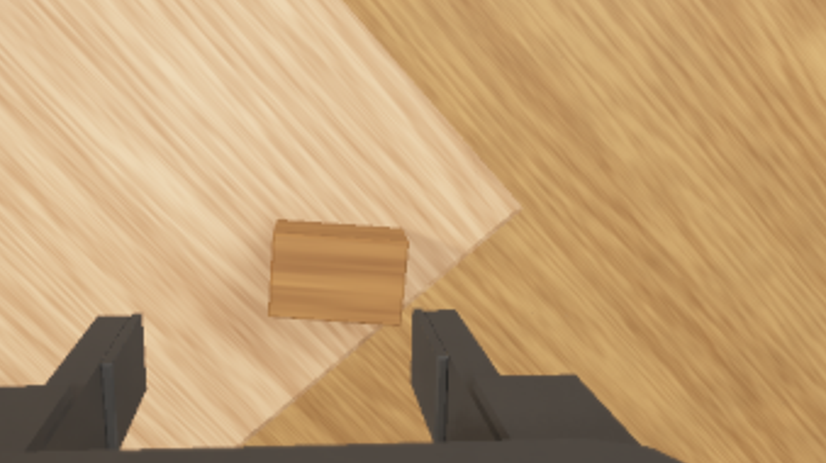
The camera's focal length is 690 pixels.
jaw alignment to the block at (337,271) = right: 1.6 cm, up: 0.5 cm
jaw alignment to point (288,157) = right: 0.2 cm, up: 3.5 cm
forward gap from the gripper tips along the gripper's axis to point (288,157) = 6.2 cm
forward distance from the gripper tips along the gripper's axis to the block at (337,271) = 4.2 cm
